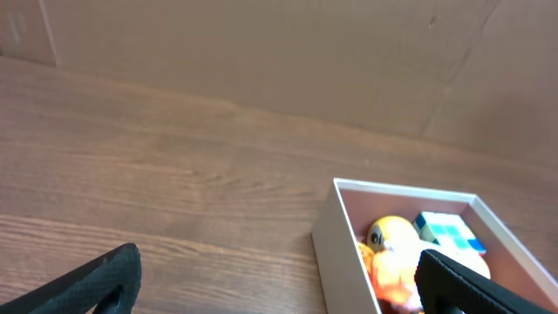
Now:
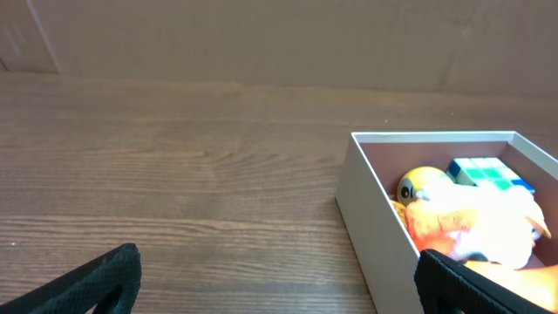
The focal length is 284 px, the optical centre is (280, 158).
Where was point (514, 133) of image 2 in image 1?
[475, 198]
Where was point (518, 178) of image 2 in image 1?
[473, 238]
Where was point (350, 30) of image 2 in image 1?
[345, 72]
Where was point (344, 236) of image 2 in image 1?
[315, 272]
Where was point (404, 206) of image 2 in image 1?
[373, 252]
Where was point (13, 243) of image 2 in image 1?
out of view
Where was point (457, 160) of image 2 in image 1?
[424, 213]
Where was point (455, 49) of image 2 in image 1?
[437, 103]
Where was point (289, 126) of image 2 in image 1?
[276, 154]
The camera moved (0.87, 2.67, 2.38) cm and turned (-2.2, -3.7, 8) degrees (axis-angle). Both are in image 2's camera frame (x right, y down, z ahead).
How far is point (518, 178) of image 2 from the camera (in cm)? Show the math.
Match in image 1: (473, 238)
Lens distortion: small
Without the rotation = (473, 238) rotated by (2.2, 3.7, -8) degrees = (508, 200)
Parallax in y = 200 - 178 = 22 px
Pixels from centre = 200 - 158 = 42 px
Depth = (focal length × move down - pixels from centre × move ahead) / parallax = (284 × 2.67 - 42 × 2.38) / 22 = (758.28 - 99.96) / 22 = 658.32 / 22 = 29.9 cm
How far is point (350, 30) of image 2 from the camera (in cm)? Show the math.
Match in image 1: (345, 72)
Lens distortion: small
Without the rotation = (345, 72) rotated by (2.2, 3.7, -8) degrees = (352, 49)
Parallax in y = 49 - 30 = 19 px
Pixels from centre = 49 - 158 = -109 px
Depth = (focal length × move down - pixels from centre × move ahead) / parallax = (284 × 2.67 - (-109) × 2.38) / 19 = (758.28 - (-259.42)) / 19 = 1017.7 / 19 = 53.6 cm
